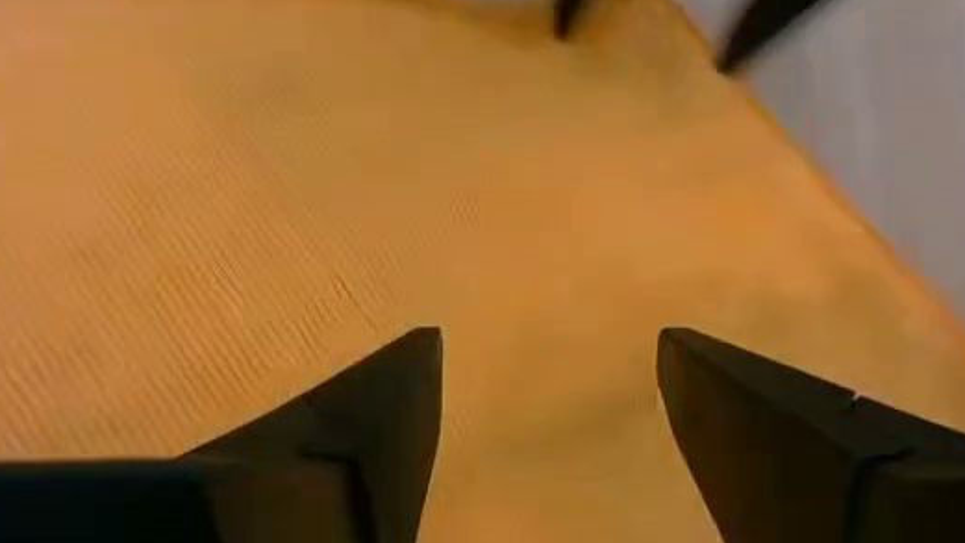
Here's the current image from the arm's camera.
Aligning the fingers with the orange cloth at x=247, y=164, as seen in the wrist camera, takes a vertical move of 0.027 m up.
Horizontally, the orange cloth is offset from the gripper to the left.
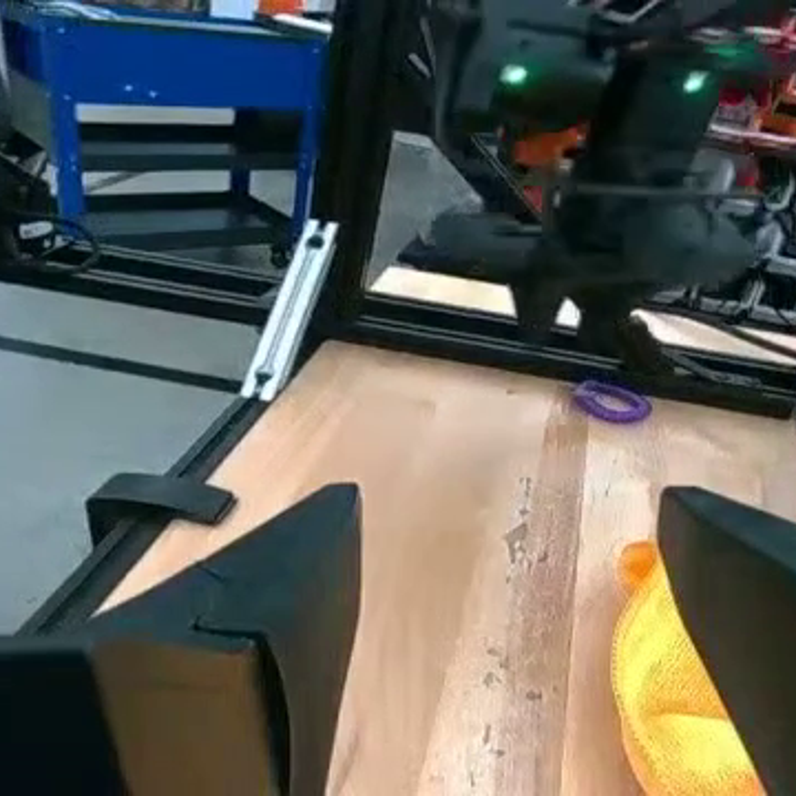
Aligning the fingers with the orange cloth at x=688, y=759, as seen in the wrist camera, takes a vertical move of 0.176 m down.
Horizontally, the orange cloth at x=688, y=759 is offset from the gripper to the right.
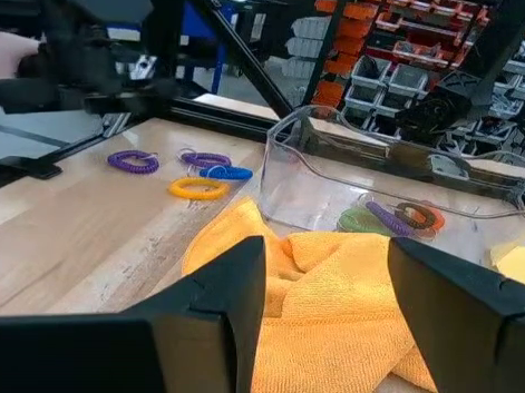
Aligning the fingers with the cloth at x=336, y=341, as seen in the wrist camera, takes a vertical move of 0.124 m down.
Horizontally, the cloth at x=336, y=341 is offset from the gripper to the right.
